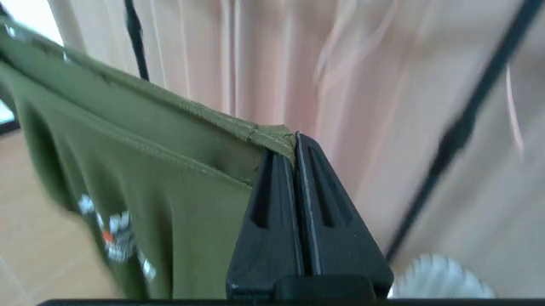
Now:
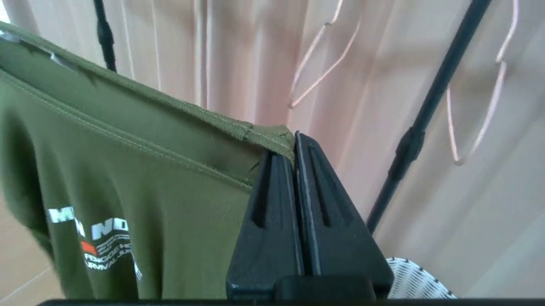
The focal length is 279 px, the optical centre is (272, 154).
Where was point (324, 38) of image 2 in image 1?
[356, 17]
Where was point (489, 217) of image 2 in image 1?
out of view
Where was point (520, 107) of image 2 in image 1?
out of view
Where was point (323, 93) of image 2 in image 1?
[356, 81]
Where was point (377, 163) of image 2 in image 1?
[416, 156]
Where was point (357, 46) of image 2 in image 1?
[395, 27]
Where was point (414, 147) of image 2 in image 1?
[462, 134]
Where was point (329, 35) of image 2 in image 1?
[364, 16]
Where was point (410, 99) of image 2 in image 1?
[455, 84]
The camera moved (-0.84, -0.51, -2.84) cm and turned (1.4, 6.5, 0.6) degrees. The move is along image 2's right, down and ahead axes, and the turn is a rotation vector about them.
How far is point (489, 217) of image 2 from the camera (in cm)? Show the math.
Same point in image 1: out of view, so can't triangulate
Depth ≈ 75.6 cm
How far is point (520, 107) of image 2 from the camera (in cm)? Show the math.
Same point in image 1: out of view, so can't triangulate
Depth ≈ 59.3 cm
